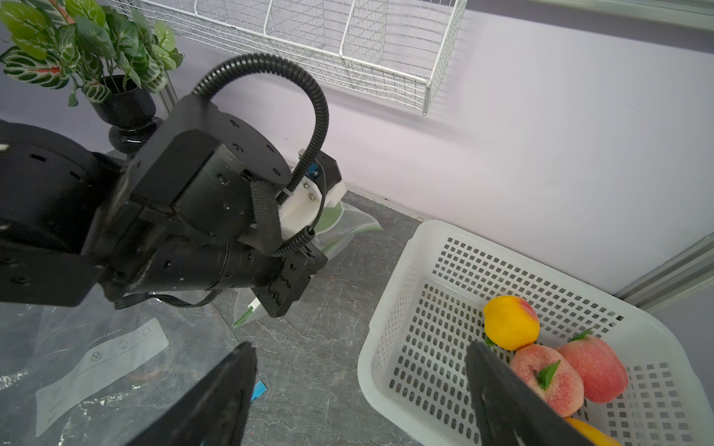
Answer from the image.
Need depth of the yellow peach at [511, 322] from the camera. 34.5 centimeters
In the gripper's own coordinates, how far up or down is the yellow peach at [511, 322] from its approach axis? 18.8 centimeters down
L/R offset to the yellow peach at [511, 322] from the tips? 20.8 centimeters right
